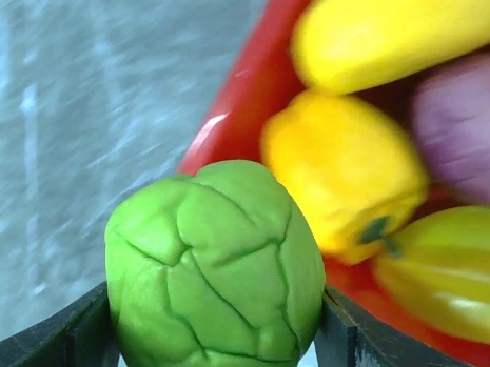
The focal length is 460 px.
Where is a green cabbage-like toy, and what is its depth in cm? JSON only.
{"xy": [215, 274], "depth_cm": 11.3}
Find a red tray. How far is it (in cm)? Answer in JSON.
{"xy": [261, 85], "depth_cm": 23.2}
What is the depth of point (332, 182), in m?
0.217
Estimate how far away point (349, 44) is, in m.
0.203
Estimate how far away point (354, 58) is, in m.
0.205
